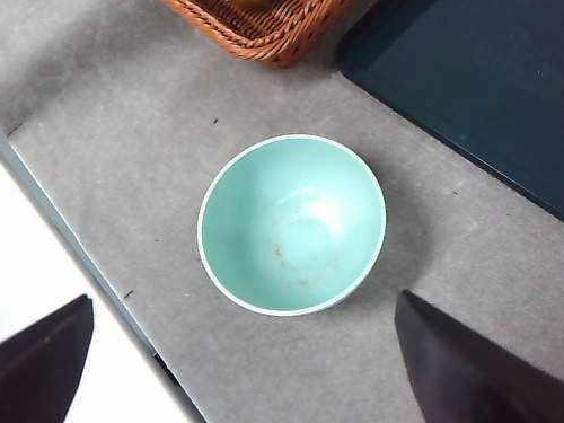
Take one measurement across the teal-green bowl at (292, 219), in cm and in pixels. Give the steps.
True size ~ 11.9 cm
Edge pixels: (197, 225), (385, 225)
Apparent size = 385 - 197 = 188 px
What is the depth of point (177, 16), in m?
0.50
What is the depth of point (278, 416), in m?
0.33
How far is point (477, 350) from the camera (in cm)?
9.1
